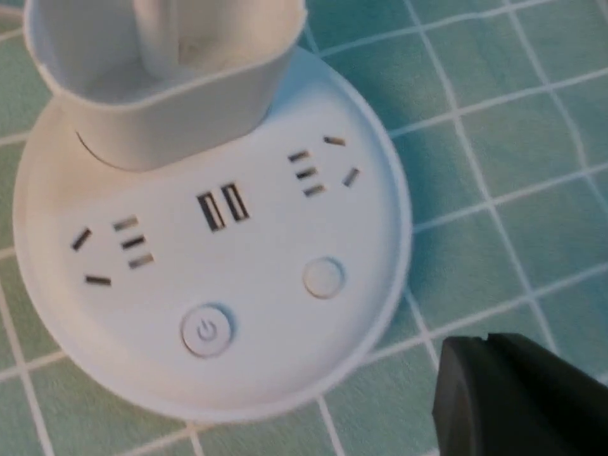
Comparing how far the surface at (x=3, y=371) and the surface at (x=593, y=130) are from the camera, the nearer is the surface at (x=3, y=371).
Looking at the surface at (x=500, y=101) and the surface at (x=74, y=139), what sits nearer the lens is the surface at (x=74, y=139).
The 3D distance between the surface at (x=207, y=51) and the surface at (x=360, y=296) comes to 9.9 cm.
The distance between the lens and the surface at (x=601, y=78) is 26.6 cm.
Seen from the camera, the surface at (x=207, y=51) lies at a depth of 19.6 cm.
The scene depth at the surface at (x=360, y=296) is 19.3 cm.
The 3D distance between the surface at (x=500, y=101) and the surface at (x=74, y=139) comes to 17.6 cm.
